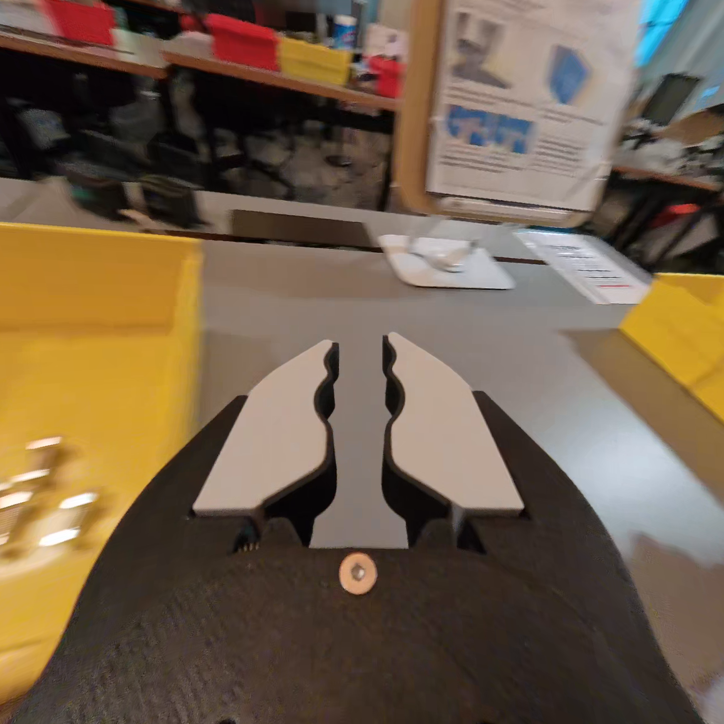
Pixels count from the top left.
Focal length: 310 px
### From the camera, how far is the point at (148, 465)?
9.8 in.

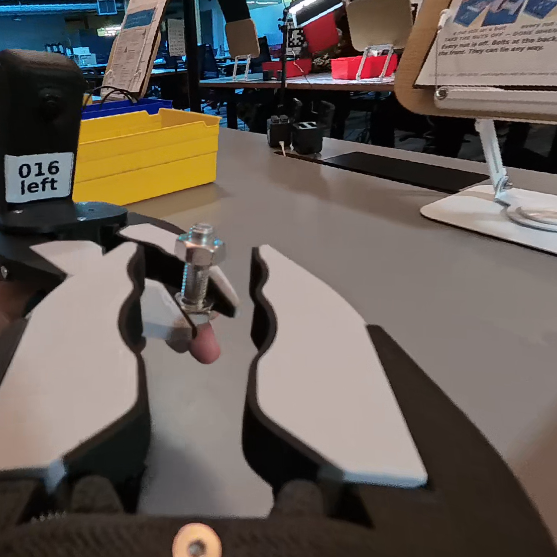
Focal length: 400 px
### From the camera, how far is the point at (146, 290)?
5.8 in.

